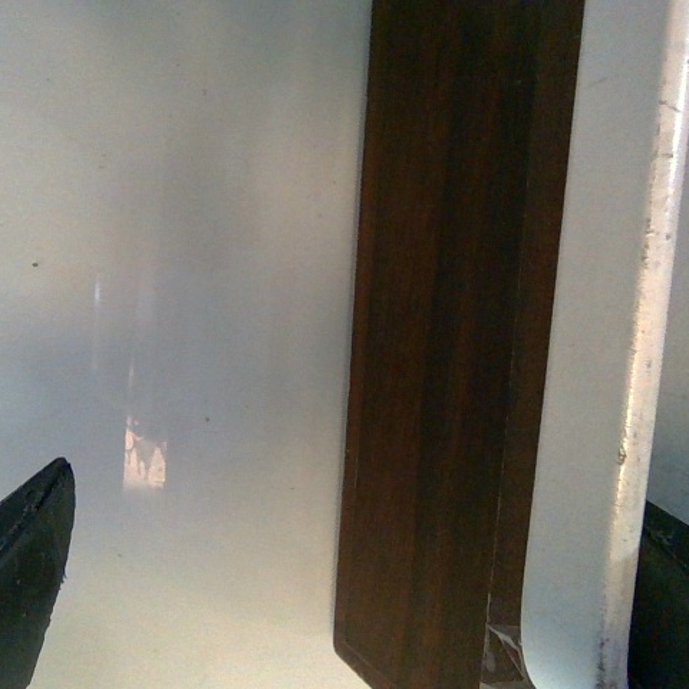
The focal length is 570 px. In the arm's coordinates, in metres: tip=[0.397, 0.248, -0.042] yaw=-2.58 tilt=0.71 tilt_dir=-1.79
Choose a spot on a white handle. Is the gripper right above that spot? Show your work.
White handle: pixel (605, 361)
Spot straight below the gripper: (109, 400)
Gap right in the picture ≈ 0.019 m
Gap up in the picture ≈ 0.023 m
Picture right, in the arm's axes = (cos(yaw), sin(yaw)) = (cos(-2.58), sin(-2.58)) = (-0.846, -0.533)
Picture up, in the arm's axes = (-sin(yaw), cos(yaw)) = (0.533, -0.846)
Move = gap right × picture right + gap up × picture up = 0.019 × (-0.846, -0.533) + 0.023 × (0.533, -0.846) = (-0.004, -0.030) m
Target = tip + move = (0.397, 0.248) + (-0.004, -0.030) = (0.393, 0.218) m
Distance to move = √((-0.004)² + (-0.030)²) = 0.030 m
Lined up (within 0.02 m)? 0.030 ≥ 0.02, so no
